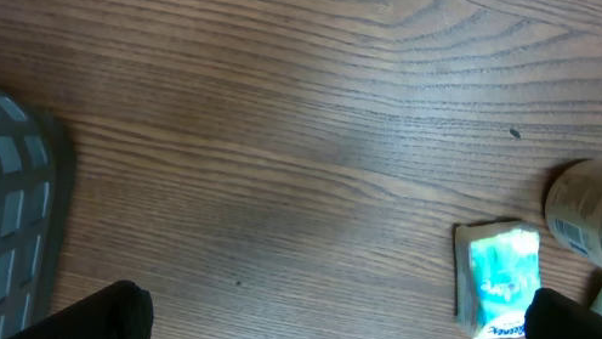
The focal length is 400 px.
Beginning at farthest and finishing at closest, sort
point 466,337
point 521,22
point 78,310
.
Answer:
point 466,337
point 521,22
point 78,310

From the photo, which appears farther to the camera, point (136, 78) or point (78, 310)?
point (136, 78)

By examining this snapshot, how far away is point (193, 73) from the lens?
0.869 feet

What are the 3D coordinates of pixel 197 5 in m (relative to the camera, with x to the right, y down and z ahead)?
(-0.066, -0.105, 0.258)

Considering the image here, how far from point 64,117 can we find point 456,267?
0.941ft

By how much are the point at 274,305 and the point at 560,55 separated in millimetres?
263

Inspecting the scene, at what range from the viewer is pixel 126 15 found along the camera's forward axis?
0.26 m

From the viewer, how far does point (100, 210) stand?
0.927 ft

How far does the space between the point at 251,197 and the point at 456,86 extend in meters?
0.16

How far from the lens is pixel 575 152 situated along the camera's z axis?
0.26 metres

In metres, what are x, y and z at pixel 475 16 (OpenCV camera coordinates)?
(0.115, -0.101, 0.249)

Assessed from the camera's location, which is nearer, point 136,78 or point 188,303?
point 136,78

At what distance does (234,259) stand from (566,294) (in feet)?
0.80

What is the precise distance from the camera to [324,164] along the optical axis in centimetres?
26.9

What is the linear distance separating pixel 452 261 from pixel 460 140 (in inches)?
3.42

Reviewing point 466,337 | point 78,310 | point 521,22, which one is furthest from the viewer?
point 466,337

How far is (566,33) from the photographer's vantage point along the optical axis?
0.809ft

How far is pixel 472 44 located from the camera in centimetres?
25.1

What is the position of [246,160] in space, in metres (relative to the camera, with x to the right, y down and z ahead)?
(-0.036, -0.006, 0.271)

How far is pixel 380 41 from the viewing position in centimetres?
25.5

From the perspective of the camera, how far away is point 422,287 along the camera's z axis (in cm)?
27.8

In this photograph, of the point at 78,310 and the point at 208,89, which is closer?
the point at 78,310

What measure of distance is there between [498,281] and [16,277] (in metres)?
0.28
